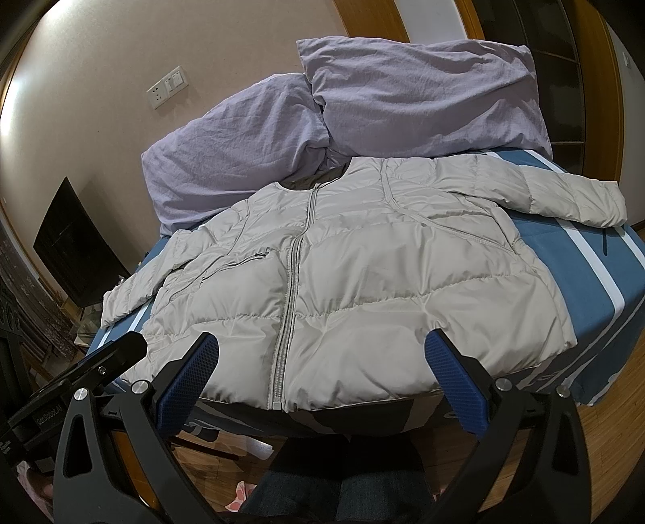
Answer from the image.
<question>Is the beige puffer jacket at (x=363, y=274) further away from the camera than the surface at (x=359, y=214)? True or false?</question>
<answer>false</answer>
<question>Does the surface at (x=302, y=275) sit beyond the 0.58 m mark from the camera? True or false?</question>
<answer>false</answer>
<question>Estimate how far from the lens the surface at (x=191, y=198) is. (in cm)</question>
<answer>64.0 cm</answer>
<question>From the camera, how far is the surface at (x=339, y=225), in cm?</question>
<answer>31.9 cm</answer>
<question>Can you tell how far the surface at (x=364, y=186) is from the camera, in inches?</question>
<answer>17.7 in</answer>
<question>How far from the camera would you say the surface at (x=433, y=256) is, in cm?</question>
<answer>23.0 cm</answer>
